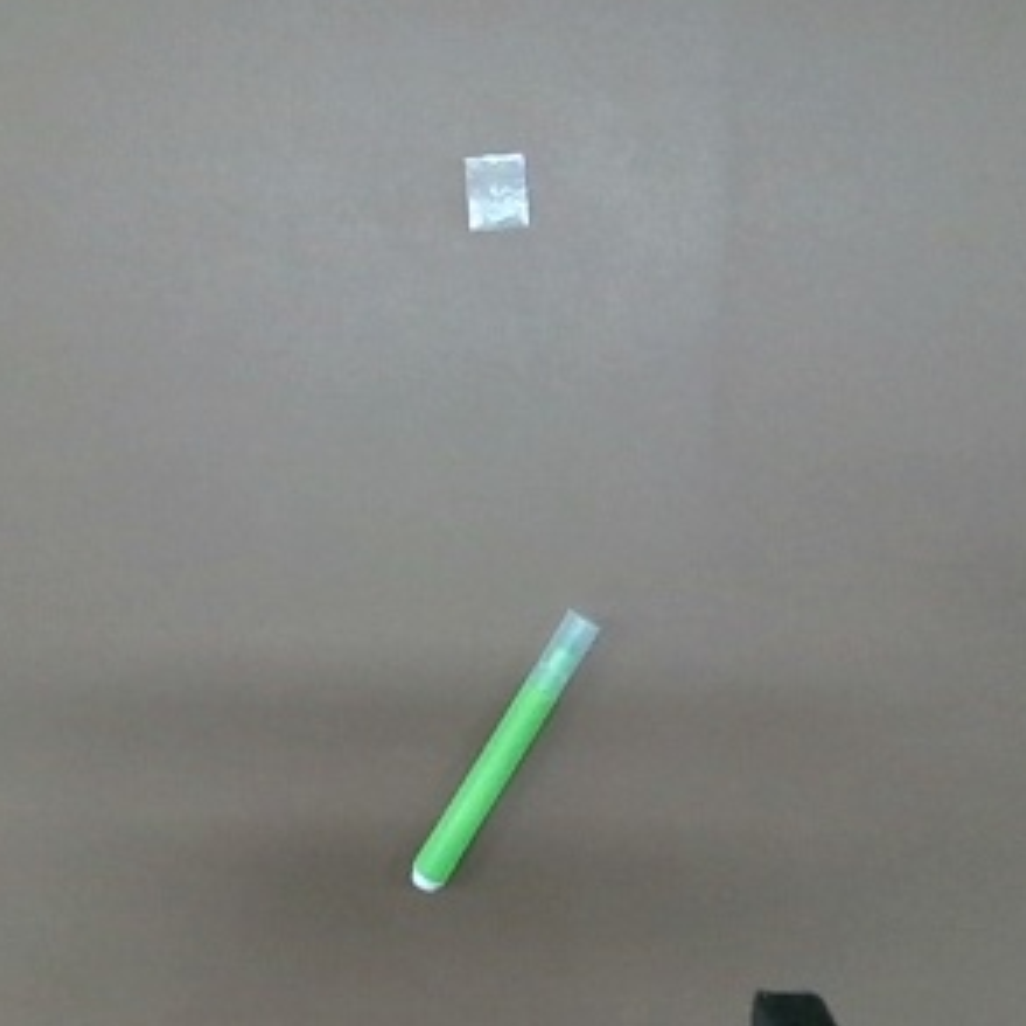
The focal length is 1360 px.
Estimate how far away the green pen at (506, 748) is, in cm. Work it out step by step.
Physical size ≈ 13.2 cm
Endpoints: (420, 888), (587, 617)
Apparent size = √((587 - 420)² + (888 - 617)²) = 318 px
Distance from the camera = focal length × physical size / apparent size = 1360 × 13.2 / 318 = 56.5 cm
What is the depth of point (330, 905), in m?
0.575
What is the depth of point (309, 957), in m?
0.578
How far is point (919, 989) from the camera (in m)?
0.568
